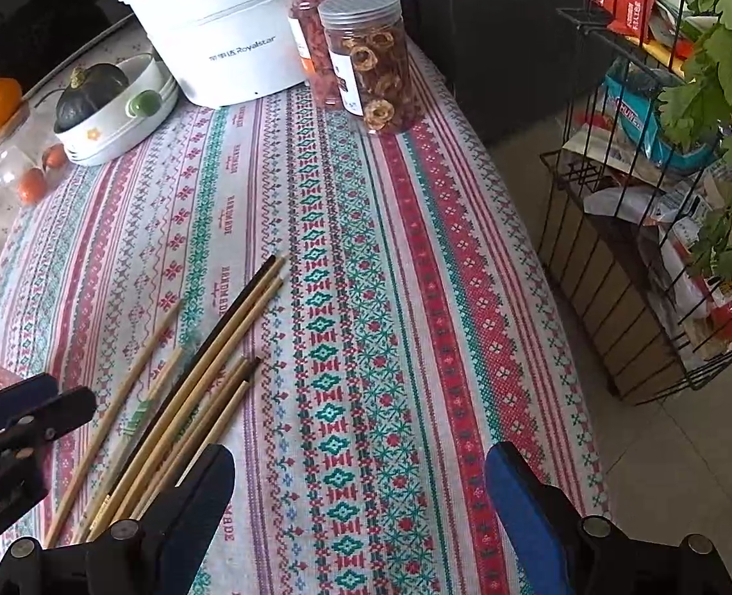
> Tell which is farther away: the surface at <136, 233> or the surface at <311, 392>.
the surface at <136, 233>
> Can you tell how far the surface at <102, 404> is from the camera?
approximately 232 millimetres
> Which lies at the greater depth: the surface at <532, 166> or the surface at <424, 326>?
the surface at <532, 166>
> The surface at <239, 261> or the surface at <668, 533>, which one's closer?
the surface at <239, 261>
